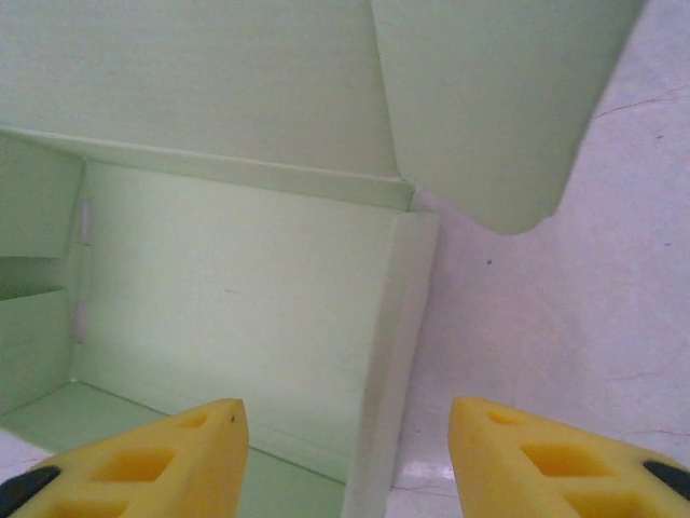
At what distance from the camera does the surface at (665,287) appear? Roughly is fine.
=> ~0.11 m.
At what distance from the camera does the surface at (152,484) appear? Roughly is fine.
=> ~0.06 m.
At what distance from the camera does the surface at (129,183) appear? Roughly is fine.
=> ~0.17 m.
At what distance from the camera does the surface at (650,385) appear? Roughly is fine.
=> ~0.12 m.
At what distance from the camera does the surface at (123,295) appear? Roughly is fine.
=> ~0.18 m.
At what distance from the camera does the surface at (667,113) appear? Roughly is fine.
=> ~0.11 m.
